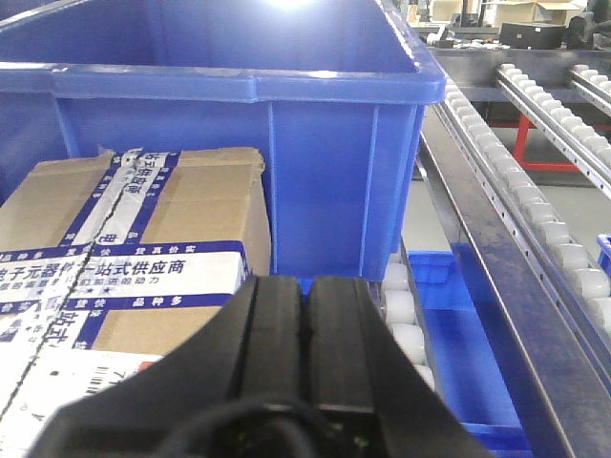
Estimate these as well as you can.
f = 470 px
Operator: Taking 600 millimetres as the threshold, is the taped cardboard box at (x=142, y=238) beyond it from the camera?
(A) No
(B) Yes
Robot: (A) No
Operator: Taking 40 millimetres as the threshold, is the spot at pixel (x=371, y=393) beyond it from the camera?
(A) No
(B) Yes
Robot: (B) Yes
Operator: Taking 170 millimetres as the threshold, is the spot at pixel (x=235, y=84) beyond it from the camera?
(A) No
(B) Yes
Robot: (B) Yes
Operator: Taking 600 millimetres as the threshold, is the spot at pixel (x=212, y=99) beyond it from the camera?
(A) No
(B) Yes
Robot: (A) No
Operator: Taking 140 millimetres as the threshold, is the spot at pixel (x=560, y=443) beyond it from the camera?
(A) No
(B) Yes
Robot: (B) Yes
